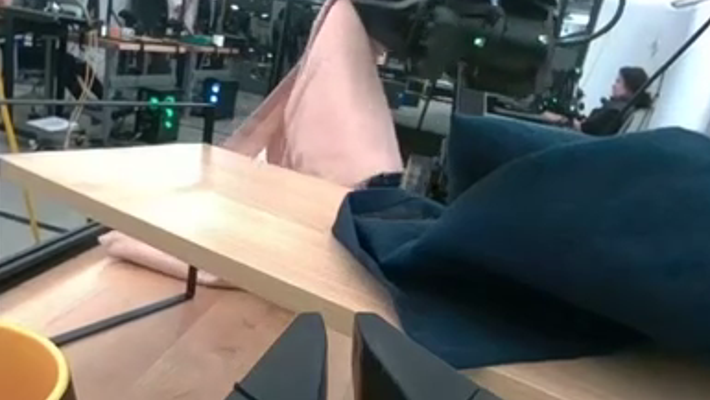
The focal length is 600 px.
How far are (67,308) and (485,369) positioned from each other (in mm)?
372

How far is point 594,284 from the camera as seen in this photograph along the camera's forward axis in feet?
0.711

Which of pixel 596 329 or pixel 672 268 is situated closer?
pixel 672 268

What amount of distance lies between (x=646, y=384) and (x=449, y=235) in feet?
0.312

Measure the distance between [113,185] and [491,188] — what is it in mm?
230

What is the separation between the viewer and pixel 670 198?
0.202 meters

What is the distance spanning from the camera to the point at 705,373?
26.4cm

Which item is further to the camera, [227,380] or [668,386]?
[227,380]

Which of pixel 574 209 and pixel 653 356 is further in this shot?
pixel 653 356

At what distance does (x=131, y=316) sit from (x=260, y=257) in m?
0.245

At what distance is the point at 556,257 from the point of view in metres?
0.221

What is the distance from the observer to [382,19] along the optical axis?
55.7 centimetres

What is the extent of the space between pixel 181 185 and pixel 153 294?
184 mm

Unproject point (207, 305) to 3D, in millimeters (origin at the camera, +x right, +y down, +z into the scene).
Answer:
(-135, 96, 530)

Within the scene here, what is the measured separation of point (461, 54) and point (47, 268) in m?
0.423

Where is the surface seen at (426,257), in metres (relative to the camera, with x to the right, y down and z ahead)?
(0.030, 0.025, 0.262)

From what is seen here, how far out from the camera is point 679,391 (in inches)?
9.55

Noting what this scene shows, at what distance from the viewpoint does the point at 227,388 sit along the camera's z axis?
41.3 cm

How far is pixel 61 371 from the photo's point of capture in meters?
0.215

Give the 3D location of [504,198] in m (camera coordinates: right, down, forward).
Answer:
(0.055, 0.000, 0.232)

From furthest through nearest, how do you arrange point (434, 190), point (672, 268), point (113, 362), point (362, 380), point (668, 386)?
point (434, 190) → point (113, 362) → point (668, 386) → point (672, 268) → point (362, 380)

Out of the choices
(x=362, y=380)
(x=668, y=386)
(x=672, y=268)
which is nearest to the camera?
(x=362, y=380)

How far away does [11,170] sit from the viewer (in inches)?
13.93
